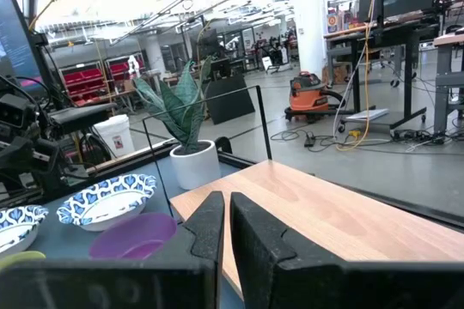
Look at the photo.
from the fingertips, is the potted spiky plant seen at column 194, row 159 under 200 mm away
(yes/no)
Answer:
No
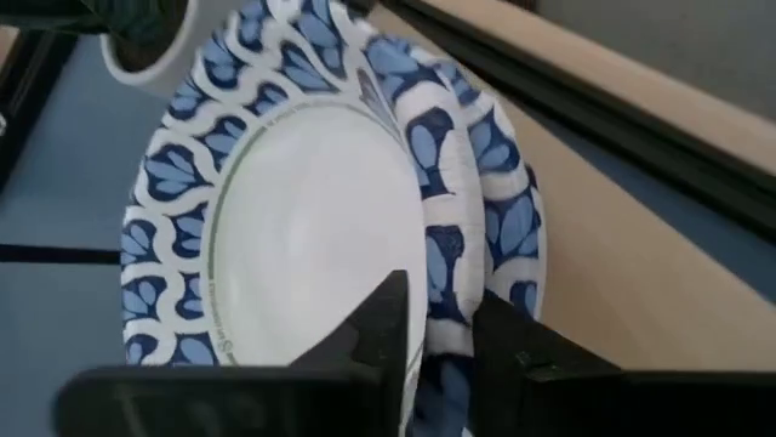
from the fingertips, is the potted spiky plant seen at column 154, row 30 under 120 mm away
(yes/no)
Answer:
No
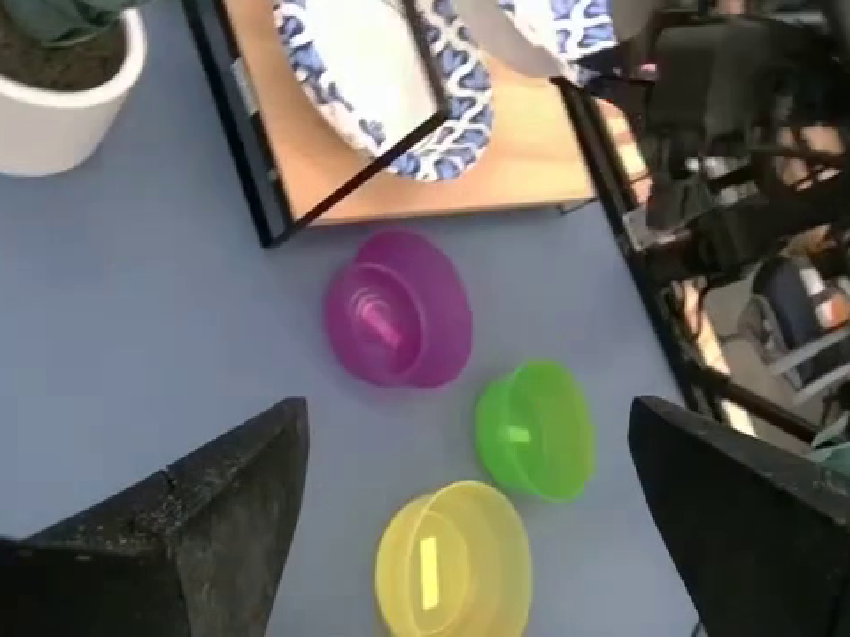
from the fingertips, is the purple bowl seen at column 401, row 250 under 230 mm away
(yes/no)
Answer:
No
